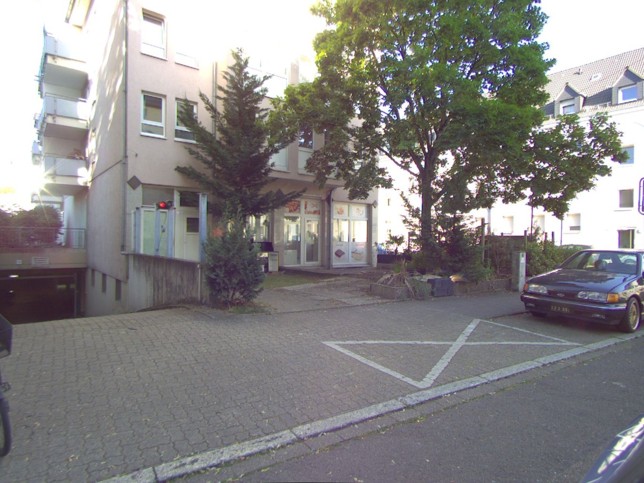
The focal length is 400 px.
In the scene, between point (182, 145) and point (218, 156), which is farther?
point (182, 145)

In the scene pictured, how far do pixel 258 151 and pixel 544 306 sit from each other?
1105 centimetres

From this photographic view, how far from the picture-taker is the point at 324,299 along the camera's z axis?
8938 mm

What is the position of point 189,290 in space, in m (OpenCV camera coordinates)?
(-2.88, 1.01, 8.59)

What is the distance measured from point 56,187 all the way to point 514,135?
21.2m

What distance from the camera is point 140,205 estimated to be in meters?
13.4

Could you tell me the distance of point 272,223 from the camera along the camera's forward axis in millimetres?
16915

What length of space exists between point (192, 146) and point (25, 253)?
10.7 meters

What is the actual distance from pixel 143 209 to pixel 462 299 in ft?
34.8

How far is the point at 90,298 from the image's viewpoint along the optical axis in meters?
19.0

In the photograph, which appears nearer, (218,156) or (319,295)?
(319,295)

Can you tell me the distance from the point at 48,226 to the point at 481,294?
831 inches

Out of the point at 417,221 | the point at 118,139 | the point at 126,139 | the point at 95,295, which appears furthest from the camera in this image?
the point at 95,295

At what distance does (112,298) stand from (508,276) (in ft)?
45.5

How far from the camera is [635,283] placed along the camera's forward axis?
7181 mm

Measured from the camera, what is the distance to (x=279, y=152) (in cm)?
1583

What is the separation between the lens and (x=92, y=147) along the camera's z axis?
18509 mm

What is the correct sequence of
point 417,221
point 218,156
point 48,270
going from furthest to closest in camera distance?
point 48,270
point 218,156
point 417,221

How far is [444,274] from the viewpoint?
10525 mm

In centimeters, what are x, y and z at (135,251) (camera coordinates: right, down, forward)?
(-595, 31, 1258)

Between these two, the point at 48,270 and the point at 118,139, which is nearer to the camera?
the point at 118,139

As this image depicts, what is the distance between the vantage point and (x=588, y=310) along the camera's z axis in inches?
279

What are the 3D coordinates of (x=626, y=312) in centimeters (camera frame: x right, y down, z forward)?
(506, 114, 685)
